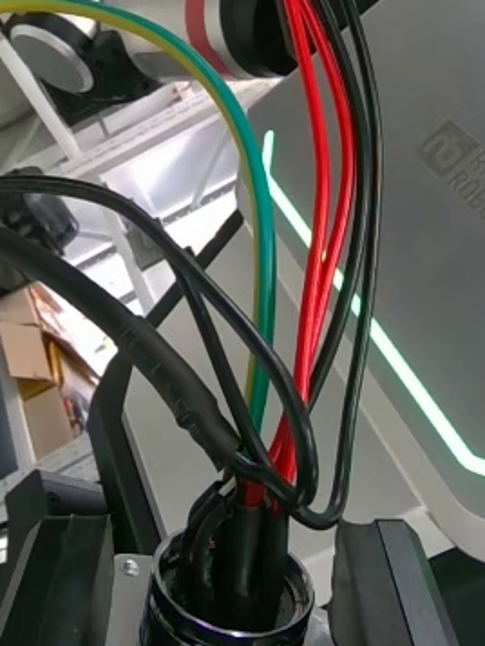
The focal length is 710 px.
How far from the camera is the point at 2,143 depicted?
3.196m

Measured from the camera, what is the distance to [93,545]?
97mm

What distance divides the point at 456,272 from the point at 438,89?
77 mm

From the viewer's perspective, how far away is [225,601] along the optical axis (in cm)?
10.1

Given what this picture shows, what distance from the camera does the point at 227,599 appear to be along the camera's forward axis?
10.1cm

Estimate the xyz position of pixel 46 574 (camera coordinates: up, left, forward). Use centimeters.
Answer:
(-3.1, 2.4, 9.2)

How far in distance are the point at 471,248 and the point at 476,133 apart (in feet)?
0.147

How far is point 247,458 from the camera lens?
10.1cm

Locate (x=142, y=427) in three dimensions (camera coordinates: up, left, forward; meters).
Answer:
(-0.042, 0.041, 0.298)

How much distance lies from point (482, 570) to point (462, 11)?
0.196 meters

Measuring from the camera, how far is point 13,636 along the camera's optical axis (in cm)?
8.4

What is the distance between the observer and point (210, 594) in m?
0.102

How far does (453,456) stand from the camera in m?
0.203

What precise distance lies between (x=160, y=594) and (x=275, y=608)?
1.6 cm

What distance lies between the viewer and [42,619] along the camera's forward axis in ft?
0.282

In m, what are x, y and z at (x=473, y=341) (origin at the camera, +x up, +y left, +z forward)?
(-0.005, -0.068, 0.211)
